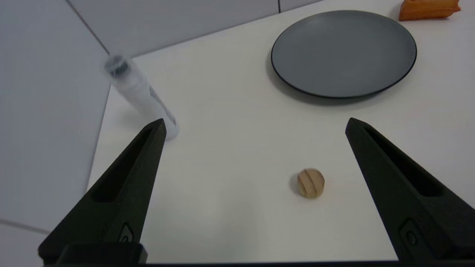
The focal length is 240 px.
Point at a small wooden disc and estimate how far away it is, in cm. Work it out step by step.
Location: (311, 183)
Edge pixels: (309, 168), (312, 198)
Size in the image = √((312 - 309)² + (198 - 168)²) = 30 px
Physical size ≈ 3.6 cm
Distance = focal length × physical size / size in the image = 240 × 3.6 / 30 = 28.8 cm
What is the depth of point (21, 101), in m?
0.304
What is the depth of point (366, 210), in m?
0.272
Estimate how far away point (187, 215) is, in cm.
31.4
